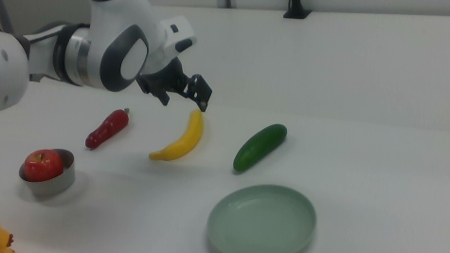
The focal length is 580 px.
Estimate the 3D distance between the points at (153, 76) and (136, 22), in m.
0.14
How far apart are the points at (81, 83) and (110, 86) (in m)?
0.06
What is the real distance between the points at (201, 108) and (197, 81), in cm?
8.7
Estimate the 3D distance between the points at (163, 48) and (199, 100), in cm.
16.1
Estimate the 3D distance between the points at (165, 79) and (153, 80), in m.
0.02
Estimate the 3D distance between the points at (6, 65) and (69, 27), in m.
0.26
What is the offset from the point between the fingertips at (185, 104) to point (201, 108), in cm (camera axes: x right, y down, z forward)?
3.4, 0.9, -3.7
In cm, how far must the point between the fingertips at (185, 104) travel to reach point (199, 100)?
7.3
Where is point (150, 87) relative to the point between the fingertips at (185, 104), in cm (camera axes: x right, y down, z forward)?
-7.1, -3.4, -1.6
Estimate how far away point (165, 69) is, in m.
1.04
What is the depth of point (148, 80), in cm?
106.8
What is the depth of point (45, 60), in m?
0.93
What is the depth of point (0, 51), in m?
0.70
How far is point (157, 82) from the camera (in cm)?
106.5
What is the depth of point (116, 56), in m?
0.89
